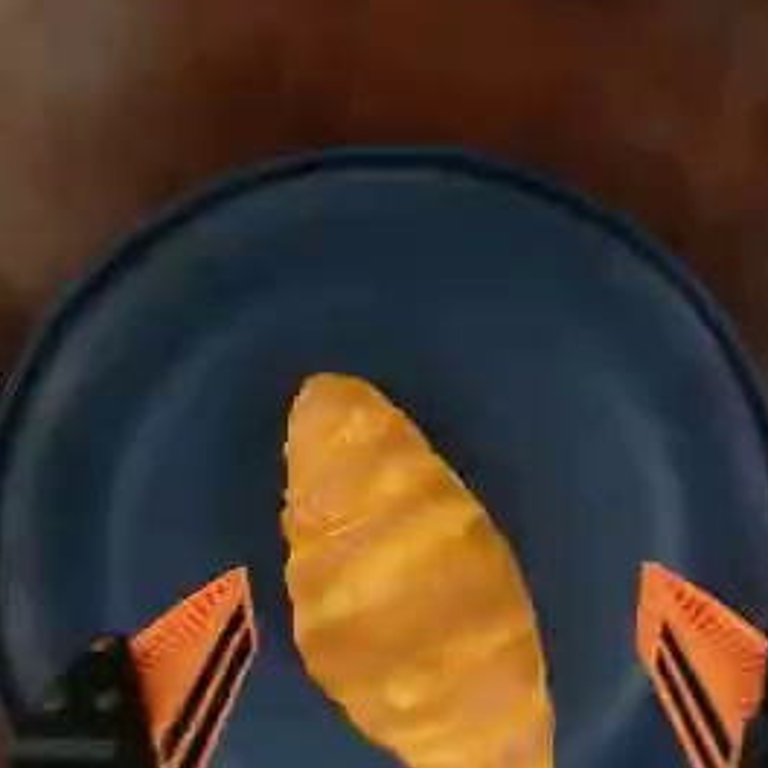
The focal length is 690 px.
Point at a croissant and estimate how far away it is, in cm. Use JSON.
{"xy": [411, 609], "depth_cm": 18.7}
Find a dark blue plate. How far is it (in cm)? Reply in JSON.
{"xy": [554, 353], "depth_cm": 22.6}
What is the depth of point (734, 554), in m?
0.231
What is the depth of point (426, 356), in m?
0.224
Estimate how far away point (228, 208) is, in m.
0.208
